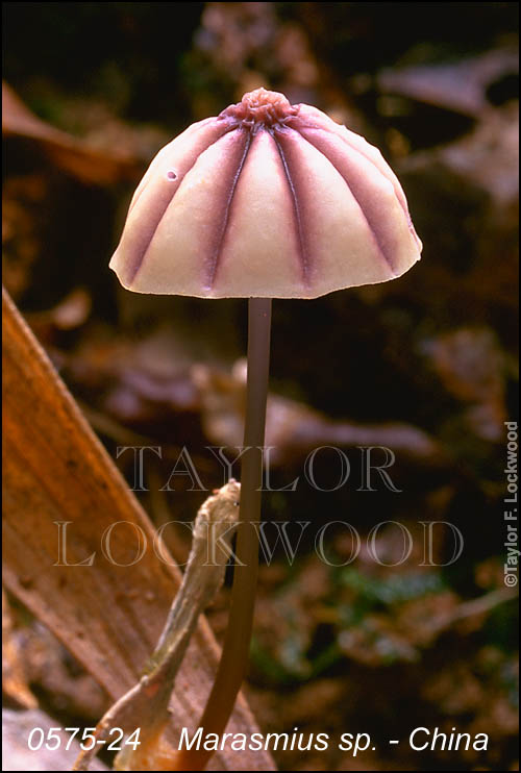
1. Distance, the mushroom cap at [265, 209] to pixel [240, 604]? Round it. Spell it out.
Three centimetres
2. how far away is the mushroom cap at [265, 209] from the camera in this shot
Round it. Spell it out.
Eight centimetres
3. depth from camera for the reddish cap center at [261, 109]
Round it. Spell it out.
Nine centimetres
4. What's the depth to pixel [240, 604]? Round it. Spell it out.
Ten centimetres
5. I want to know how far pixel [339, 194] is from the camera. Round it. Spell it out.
Eight centimetres
